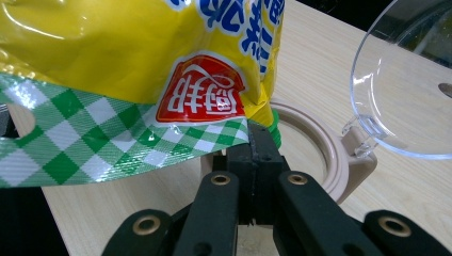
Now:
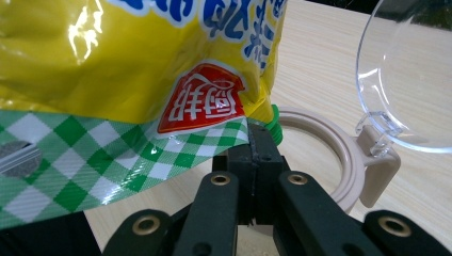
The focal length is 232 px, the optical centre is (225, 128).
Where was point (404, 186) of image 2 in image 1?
[366, 186]
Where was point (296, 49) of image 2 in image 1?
[281, 46]
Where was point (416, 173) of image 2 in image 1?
[377, 176]
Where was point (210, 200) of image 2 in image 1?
on the gripper
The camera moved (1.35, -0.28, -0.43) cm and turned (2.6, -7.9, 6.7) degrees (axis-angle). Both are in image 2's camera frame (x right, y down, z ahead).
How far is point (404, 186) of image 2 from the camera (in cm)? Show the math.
In image 1: (366, 186)
Lens distortion: small
Corrected for the turn = (366, 186) rotated by (-2.6, 7.9, -6.7) degrees = (424, 183)
Shift in x = 424 - 404 = 20 px
Pixels from centre = 424 - 225 = 199 px
Depth = (focal length * move right - pixels from centre * move ahead) / shift = (232 * 1.35 - 199 * (-0.43)) / 20 = (313.2 - (-85.57)) / 20 = 398.77 / 20 = 19.9 cm
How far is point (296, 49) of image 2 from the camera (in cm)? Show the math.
In image 1: (281, 46)
Lens distortion: small
Corrected for the turn = (281, 46) rotated by (-2.6, 7.9, -6.7) degrees = (305, 47)
Shift in x = 305 - 296 = 9 px, too small to triangulate
Depth: about 38.6 cm
